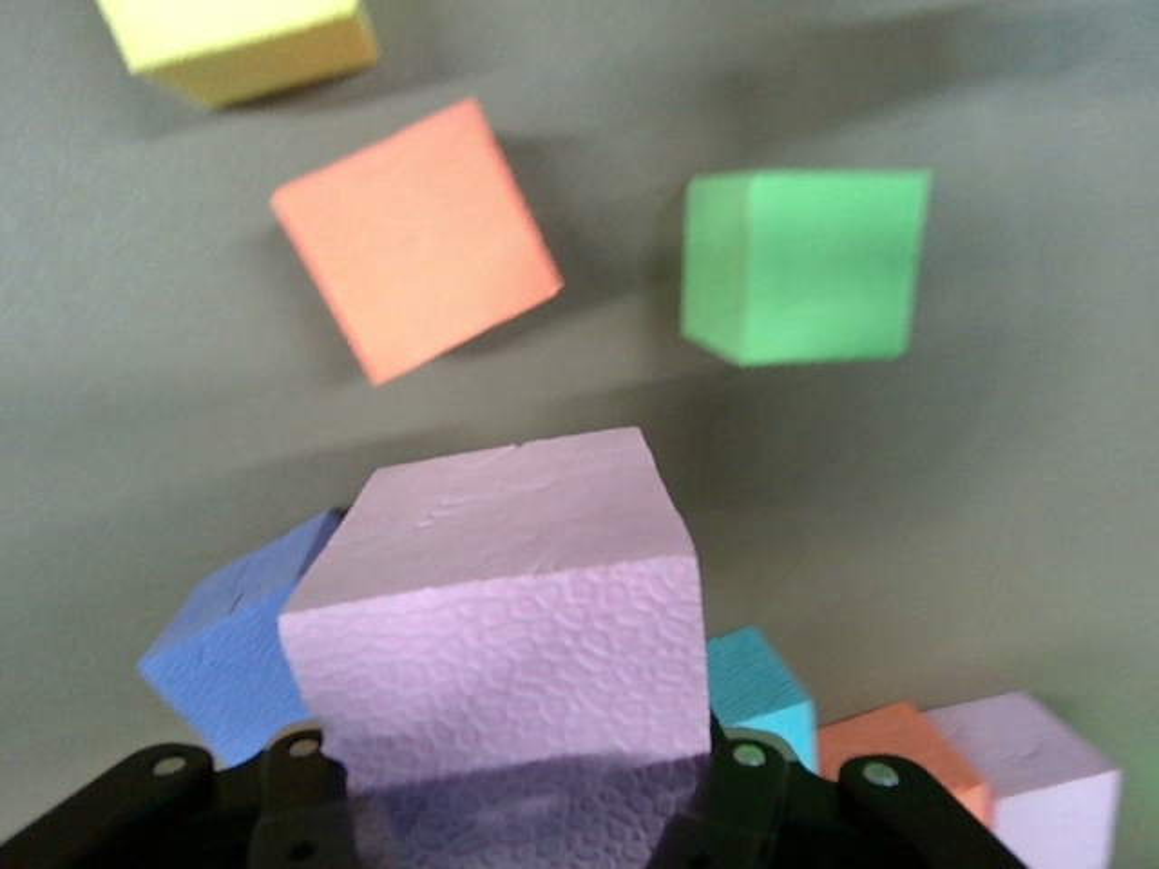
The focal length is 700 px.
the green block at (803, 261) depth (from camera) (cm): 22.0
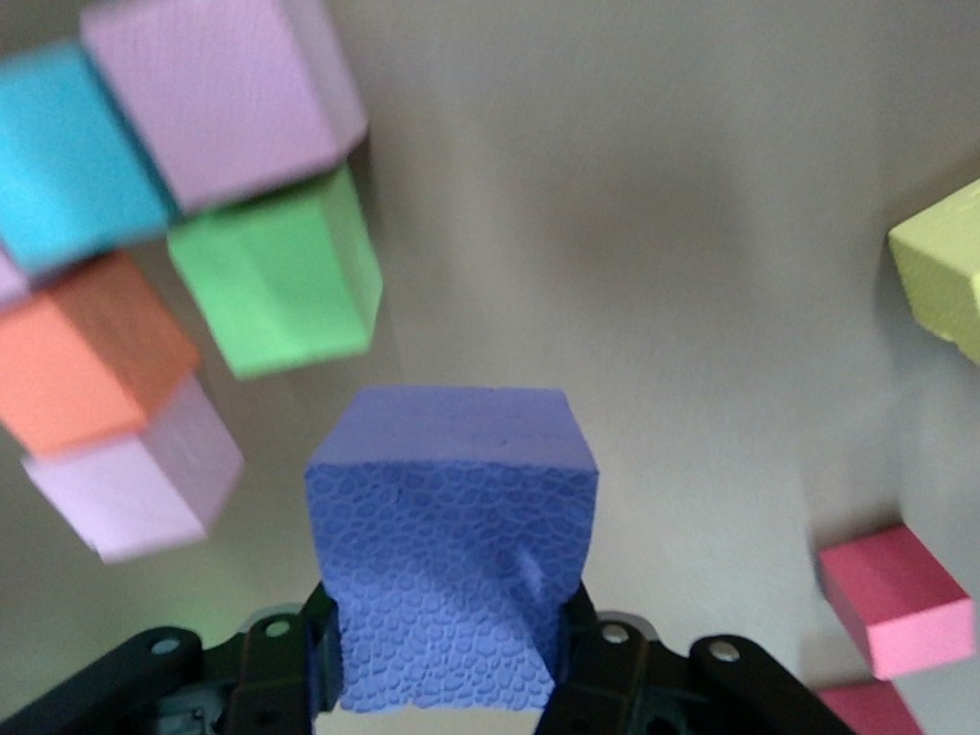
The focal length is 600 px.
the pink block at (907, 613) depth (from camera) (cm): 34.7
